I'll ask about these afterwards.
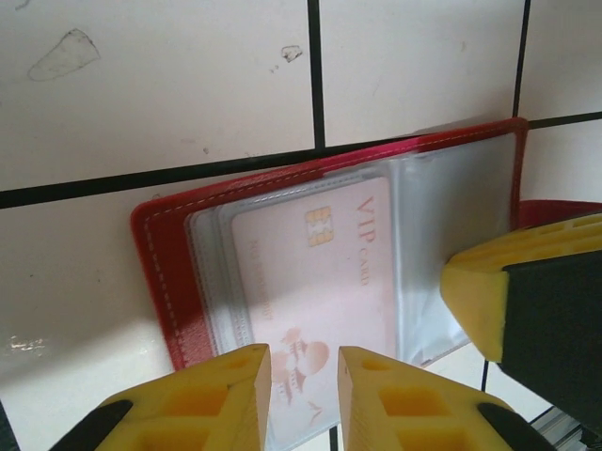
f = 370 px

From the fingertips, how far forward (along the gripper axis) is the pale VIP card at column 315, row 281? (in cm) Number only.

3.3

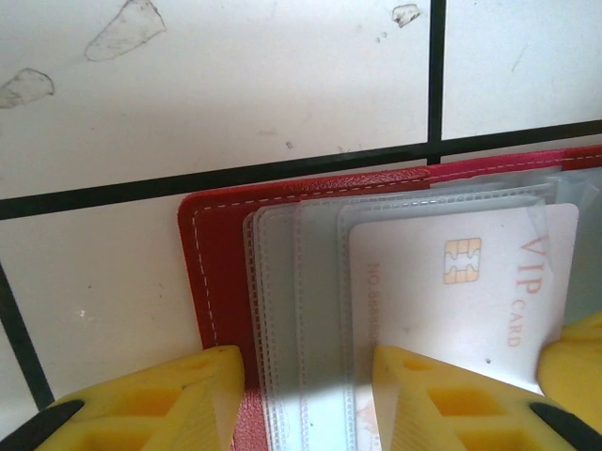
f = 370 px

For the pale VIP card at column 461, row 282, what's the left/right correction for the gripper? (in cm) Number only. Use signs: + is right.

3.8

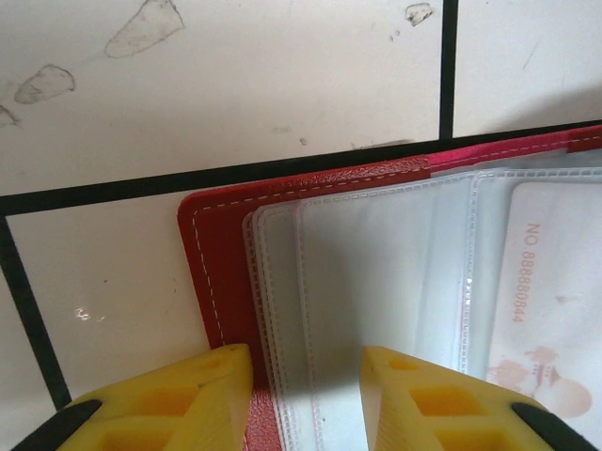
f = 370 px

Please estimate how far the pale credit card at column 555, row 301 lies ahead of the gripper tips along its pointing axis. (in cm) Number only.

1.5

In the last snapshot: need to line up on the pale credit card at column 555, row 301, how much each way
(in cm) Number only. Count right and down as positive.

(7.0, -0.8)

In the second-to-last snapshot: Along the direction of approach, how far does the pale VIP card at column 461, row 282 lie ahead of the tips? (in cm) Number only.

0.7

